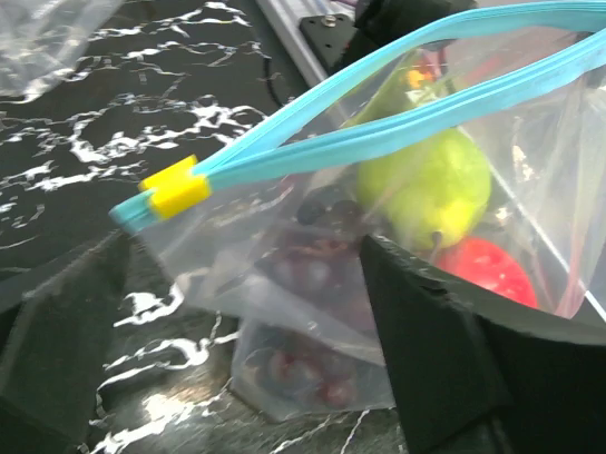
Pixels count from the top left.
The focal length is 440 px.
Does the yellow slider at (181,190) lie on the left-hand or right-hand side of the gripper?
left
